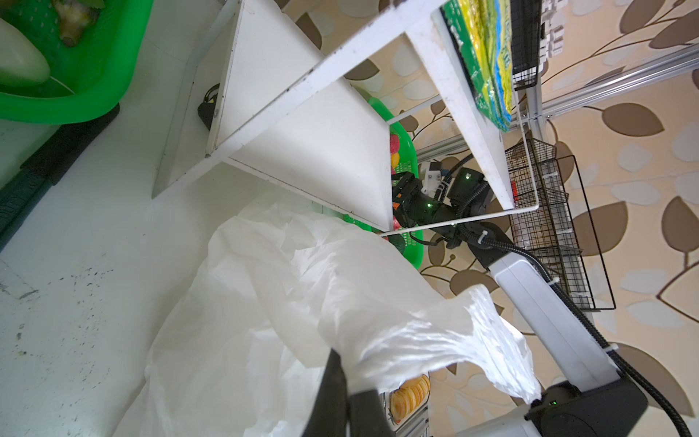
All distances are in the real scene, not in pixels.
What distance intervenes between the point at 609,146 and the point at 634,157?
5.3cm

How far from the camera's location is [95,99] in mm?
194

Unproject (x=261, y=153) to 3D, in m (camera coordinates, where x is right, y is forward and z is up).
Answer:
(-0.082, 0.228, 0.057)

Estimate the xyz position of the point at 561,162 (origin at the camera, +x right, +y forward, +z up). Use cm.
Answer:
(56.9, 65.3, 14.1)

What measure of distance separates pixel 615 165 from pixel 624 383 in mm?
548

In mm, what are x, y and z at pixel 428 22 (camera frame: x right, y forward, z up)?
(32, 97, 73)

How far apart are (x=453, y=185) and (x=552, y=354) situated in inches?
10.71

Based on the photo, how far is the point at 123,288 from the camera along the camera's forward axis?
0.843 ft

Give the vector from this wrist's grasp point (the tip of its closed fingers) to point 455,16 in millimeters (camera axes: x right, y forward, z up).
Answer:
(51, 21, 140)

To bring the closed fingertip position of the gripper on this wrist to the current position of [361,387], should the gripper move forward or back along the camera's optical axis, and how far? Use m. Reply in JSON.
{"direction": "back", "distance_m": 0.024}

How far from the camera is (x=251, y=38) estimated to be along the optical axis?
0.241m

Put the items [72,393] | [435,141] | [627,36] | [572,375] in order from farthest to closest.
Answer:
[435,141], [627,36], [572,375], [72,393]

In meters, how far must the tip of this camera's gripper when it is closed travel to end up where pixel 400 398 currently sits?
0.622

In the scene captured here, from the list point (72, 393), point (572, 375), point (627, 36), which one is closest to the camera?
point (72, 393)

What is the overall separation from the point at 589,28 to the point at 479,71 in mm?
616

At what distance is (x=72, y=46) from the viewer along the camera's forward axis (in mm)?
249

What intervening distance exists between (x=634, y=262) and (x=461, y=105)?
710mm

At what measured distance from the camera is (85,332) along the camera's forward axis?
23.1cm

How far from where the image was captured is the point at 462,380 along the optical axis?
0.702 metres

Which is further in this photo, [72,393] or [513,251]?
[513,251]

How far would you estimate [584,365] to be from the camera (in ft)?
1.008

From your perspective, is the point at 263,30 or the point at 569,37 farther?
the point at 569,37

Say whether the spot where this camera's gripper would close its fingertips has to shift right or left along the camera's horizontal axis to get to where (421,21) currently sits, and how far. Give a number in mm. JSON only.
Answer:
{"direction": "right", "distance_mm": 29}

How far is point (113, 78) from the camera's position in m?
0.204

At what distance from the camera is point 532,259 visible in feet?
1.182

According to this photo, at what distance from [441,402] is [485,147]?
2.611 feet
